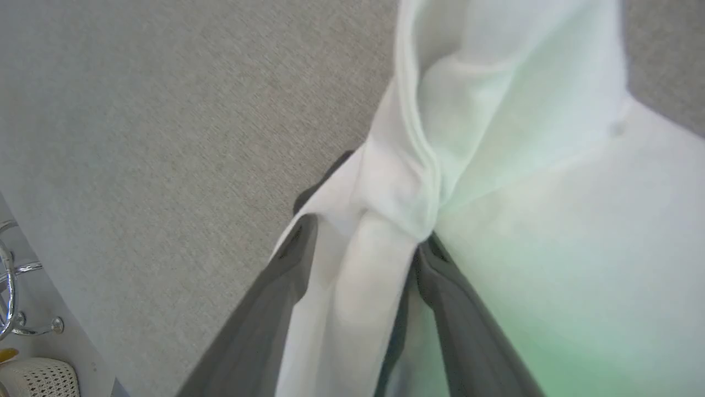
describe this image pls Two dark gripper fingers are around a fold of white cloth over a grey textured surface, with some shiny metal tubing and part of a perforated off-white container at the lower left.
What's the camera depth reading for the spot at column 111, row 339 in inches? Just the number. 6.2
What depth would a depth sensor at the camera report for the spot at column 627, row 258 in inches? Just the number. 3.8
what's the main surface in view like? Grey, finely textured, fabric-like surface
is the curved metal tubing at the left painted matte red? No, it's shiny silver.
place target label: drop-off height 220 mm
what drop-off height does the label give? The label gives a drop-off height of 220 mm.
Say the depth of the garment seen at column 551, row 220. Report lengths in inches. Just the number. 4.1
